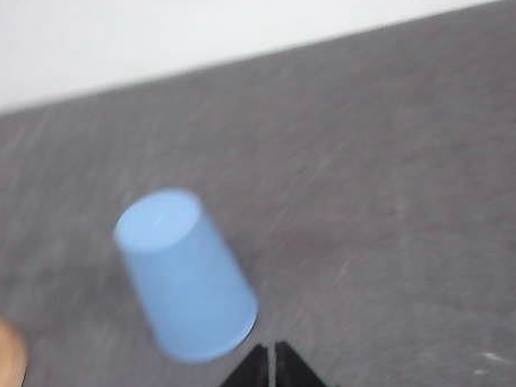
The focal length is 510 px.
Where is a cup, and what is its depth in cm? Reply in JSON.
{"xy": [194, 291], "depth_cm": 33.7}
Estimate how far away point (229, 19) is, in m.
0.694
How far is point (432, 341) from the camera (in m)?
0.351
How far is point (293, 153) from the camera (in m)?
0.537
